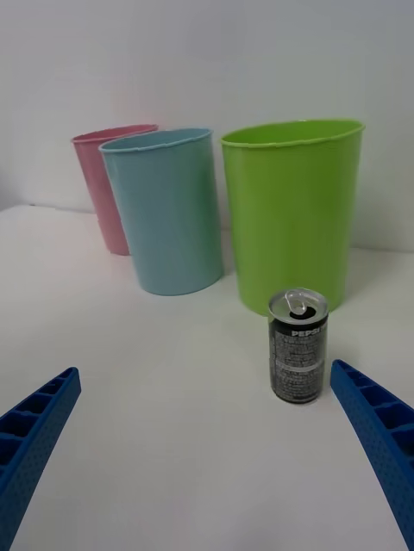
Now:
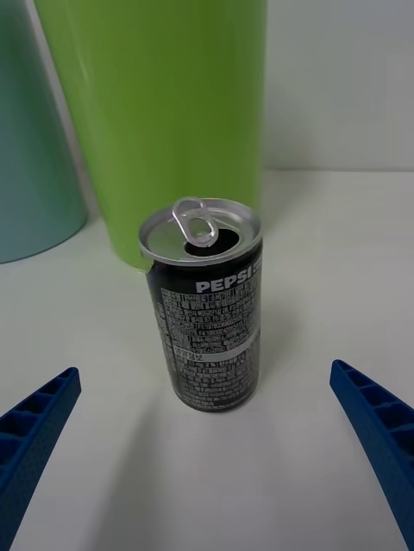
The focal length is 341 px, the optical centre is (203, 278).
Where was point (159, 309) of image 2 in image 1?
[272, 340]
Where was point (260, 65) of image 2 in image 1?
[348, 202]
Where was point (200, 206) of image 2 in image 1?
[299, 294]
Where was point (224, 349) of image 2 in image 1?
[302, 366]
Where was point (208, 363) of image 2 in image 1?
[292, 372]
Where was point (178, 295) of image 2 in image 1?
[283, 335]
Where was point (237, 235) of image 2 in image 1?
[315, 311]
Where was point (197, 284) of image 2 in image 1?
[292, 332]
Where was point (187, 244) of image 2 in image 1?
[290, 312]
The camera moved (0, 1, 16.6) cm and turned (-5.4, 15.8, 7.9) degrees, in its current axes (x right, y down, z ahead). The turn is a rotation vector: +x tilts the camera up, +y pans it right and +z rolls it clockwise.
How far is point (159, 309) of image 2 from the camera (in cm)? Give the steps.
Match in image 1: (272, 340)
Lens distortion: small
Corrected for the turn = (272, 340) rotated by (5.4, -15.8, -7.9) degrees = (182, 303)
Disparity in x = 182 - 159 = 23 px
Pixels from centre = 182 - 203 = -21 px
Depth = (focal length * move right - pixels from centre * move ahead) / disparity = (341 * 0 - (-21) * 16.6) / 23 = (0 - (-348.6)) / 23 = 348.6 / 23 = 15.2 cm
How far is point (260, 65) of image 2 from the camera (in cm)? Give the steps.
Match in image 1: (348, 202)
Lens distortion: too large to triangulate
Depth: about 22.8 cm
